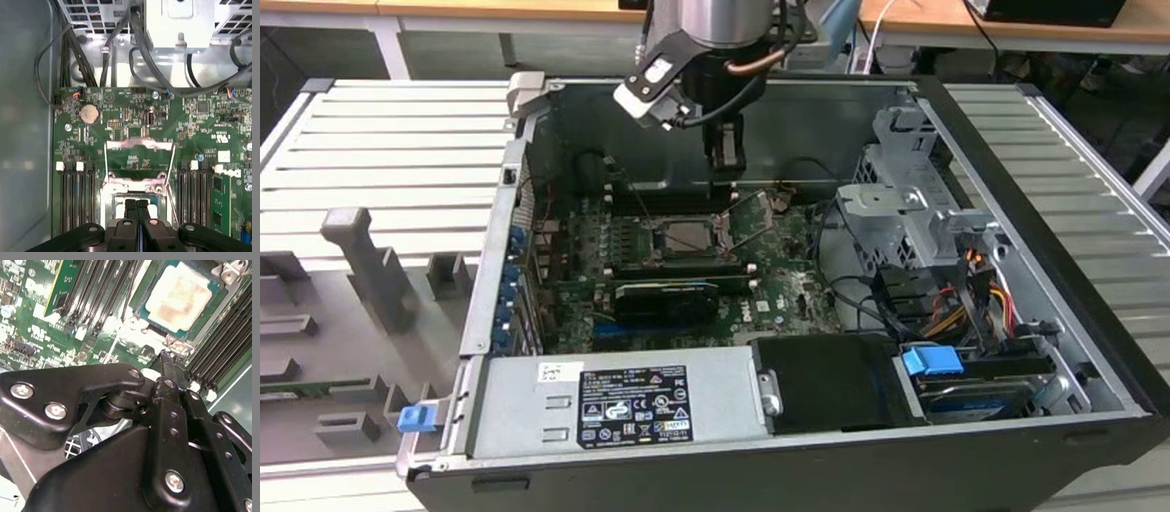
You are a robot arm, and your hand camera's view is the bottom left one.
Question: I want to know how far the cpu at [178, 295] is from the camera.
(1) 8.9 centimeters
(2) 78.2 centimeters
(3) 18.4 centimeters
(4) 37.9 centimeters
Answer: 3

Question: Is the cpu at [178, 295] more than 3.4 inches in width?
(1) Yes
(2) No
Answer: 2

